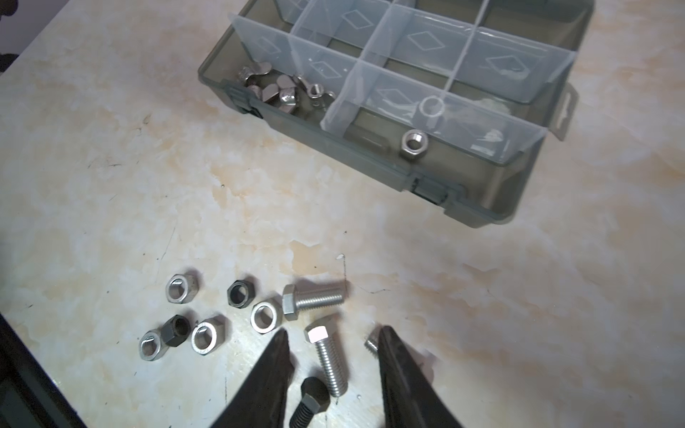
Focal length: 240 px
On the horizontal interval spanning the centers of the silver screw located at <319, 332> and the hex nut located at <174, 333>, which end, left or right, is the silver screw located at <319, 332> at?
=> Right
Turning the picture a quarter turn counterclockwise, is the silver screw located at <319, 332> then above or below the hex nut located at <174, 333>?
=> Above
